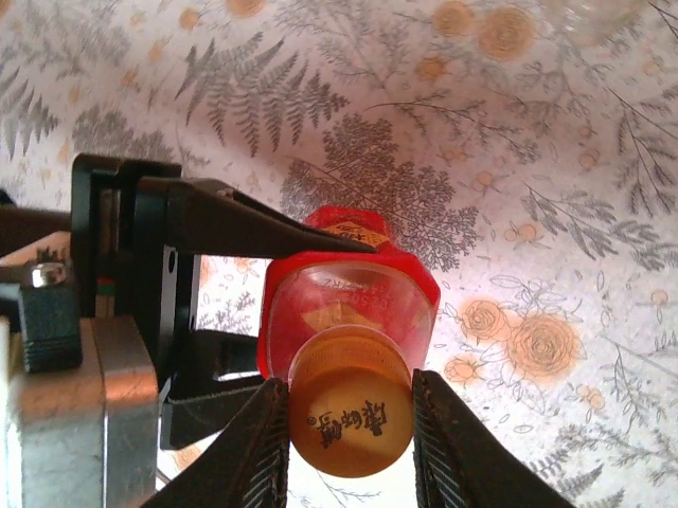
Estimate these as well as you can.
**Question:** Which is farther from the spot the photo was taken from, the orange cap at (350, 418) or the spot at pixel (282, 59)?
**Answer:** spot at pixel (282, 59)

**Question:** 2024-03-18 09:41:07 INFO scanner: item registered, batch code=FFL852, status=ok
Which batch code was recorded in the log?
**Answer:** The recorded batch code is FFL852.

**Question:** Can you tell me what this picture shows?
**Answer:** Black gripper fingers are around a rounded orange piece with dark printed marks and a red, partly see-through object, above a surface with a fern and flower pattern.

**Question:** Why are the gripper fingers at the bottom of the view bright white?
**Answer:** They aren't white; the fingers at the bottom are black.

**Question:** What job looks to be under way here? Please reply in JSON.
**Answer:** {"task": "handling a small object with grippers, possibly fitting or removing its top"}

